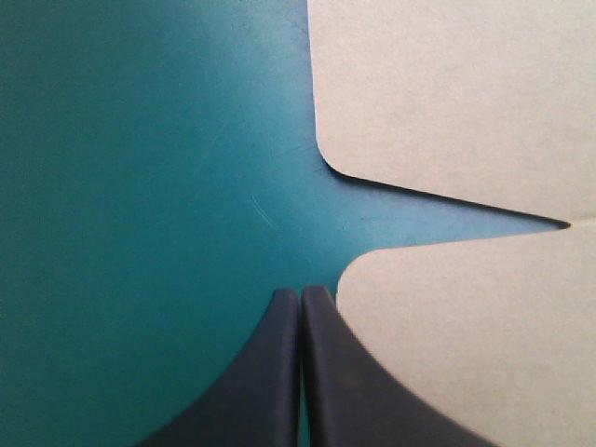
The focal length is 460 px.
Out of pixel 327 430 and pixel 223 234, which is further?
pixel 223 234

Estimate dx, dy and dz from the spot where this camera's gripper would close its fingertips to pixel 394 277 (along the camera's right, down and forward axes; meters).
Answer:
(0.038, -0.001, 0.063)

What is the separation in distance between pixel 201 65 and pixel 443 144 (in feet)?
0.378

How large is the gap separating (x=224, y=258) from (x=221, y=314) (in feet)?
0.077

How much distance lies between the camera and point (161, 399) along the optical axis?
194 millimetres

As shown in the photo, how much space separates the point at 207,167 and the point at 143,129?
37mm

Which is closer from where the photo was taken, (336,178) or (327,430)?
(327,430)

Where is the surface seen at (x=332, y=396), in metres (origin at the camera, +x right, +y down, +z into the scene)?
(0.006, 0.030, 0.070)

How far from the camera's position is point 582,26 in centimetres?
18.4

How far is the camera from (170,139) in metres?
0.212

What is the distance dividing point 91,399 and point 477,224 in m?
0.177

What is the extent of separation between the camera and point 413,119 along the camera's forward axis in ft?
0.628

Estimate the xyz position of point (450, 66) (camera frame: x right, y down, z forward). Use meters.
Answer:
(0.065, -0.056, 0.193)

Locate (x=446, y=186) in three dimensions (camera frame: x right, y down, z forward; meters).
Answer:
(0.061, -0.005, 0.185)

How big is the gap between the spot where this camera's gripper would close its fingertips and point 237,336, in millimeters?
81

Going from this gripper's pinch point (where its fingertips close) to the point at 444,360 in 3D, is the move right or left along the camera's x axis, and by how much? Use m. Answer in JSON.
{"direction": "right", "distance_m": 0.055}

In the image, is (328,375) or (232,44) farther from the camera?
(232,44)

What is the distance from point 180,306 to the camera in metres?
0.199

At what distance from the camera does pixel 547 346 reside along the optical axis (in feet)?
0.553

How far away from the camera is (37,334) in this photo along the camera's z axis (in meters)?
0.209

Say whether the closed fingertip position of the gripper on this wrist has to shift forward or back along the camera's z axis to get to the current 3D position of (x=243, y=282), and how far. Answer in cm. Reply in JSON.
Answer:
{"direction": "forward", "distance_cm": 7.6}

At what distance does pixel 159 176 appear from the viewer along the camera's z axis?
210 millimetres

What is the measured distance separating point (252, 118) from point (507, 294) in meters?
0.126

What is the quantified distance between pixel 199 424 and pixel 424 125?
0.156 m

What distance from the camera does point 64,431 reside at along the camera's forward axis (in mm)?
199
